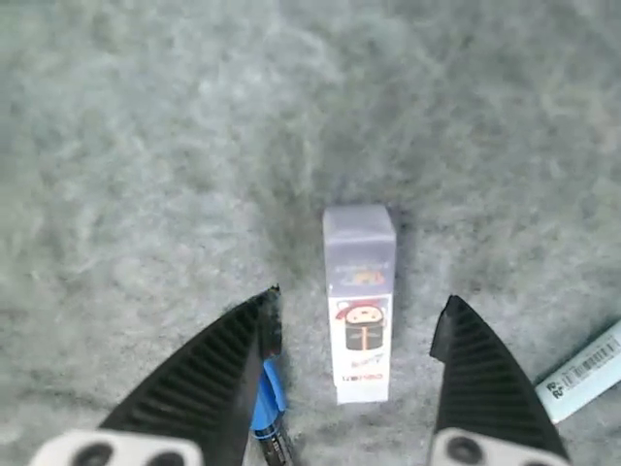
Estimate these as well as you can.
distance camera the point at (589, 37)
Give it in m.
~0.091 m.
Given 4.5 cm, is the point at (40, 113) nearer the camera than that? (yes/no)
No.
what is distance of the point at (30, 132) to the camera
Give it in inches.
~4.0 in.
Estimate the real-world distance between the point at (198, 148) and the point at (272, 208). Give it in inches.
~0.9 in.
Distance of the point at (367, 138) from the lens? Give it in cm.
~10.3 cm.
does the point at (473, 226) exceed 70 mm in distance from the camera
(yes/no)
Yes.
